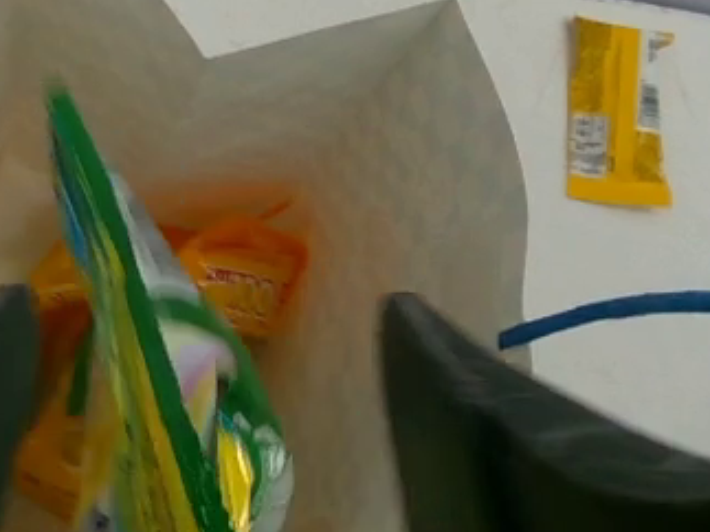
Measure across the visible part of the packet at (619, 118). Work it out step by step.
Physical size ≈ 12.1 cm
Edges: (619, 27), (619, 205)
Apparent size = 205 − 27 = 178 px
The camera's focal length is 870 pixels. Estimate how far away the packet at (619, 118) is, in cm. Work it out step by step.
Distance = focal length × physical size ÷ apparent size = 870 × 12.1 ÷ 178 = 59.1 cm
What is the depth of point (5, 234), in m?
0.46
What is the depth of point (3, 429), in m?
0.13
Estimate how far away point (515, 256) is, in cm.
24.0
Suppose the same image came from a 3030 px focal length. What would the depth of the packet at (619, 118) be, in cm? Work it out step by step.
Distance = focal length × physical size ÷ apparent size = 3030 × 12.1 ÷ 178 = 206.0 cm
